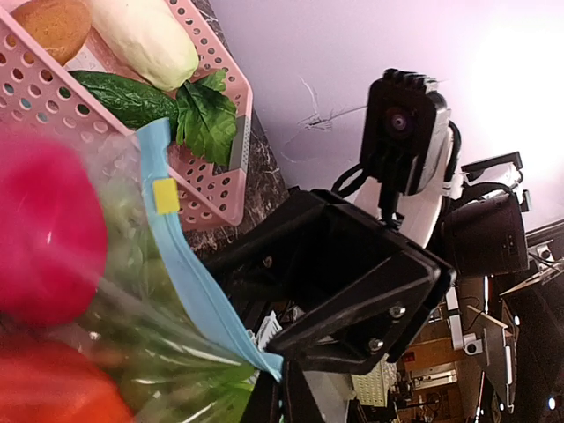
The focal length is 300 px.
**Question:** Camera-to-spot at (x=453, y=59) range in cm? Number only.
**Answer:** 50.5

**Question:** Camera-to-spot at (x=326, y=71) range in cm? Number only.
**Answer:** 59.0

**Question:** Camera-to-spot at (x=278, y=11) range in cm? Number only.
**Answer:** 56.3

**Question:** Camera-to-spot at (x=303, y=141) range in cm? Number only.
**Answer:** 66.3

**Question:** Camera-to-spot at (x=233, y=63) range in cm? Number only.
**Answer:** 32.1

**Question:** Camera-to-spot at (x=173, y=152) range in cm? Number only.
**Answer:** 30.8

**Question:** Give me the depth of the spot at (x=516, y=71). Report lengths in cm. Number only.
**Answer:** 46.3

